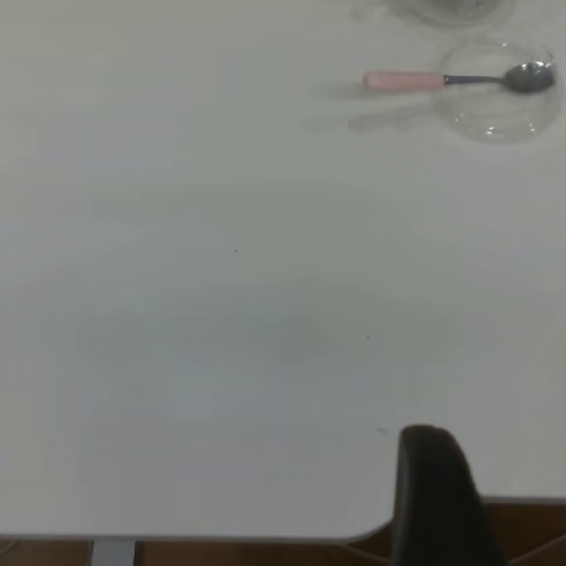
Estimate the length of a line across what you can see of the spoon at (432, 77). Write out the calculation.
Real size ≈ 13.1 cm
Edge pixels: (364, 77), (554, 77)
Apparent size = 554 − 364 = 190 px
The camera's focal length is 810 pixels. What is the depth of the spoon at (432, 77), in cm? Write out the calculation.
Distance from the camera = focal length × real size ÷ apparent size = 810 × 13.1 ÷ 190 = 55.8 cm
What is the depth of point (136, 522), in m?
0.451
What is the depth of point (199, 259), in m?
0.519
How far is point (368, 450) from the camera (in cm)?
46.6
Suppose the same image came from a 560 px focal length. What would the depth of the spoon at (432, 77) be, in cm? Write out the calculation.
Distance from the camera = focal length × real size ÷ apparent size = 560 × 13.1 ÷ 190 = 38.6 cm
